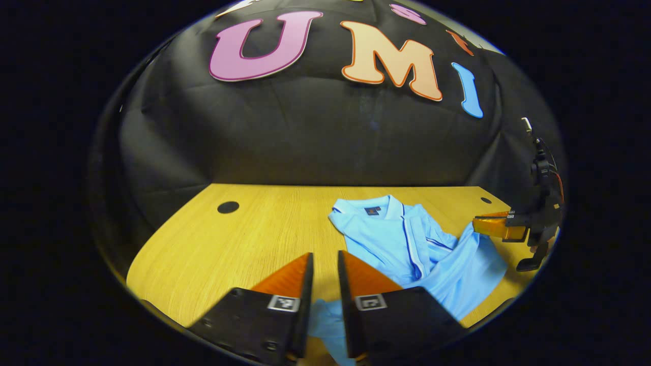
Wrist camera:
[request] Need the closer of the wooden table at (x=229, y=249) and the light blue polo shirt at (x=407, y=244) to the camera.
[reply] The wooden table, it seems.
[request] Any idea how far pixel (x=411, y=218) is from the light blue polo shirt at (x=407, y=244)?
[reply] Best guess: 8cm.
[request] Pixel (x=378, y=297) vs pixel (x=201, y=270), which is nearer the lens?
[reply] Pixel (x=378, y=297).
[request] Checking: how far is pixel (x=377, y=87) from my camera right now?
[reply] Around 34cm.
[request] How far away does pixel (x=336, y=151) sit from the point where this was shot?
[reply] 42cm.
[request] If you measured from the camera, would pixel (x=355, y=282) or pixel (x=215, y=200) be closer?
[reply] Pixel (x=355, y=282), I think.
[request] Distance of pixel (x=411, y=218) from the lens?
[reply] Close to 31cm.
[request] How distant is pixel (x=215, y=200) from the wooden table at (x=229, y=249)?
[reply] Roughly 20cm in a straight line.
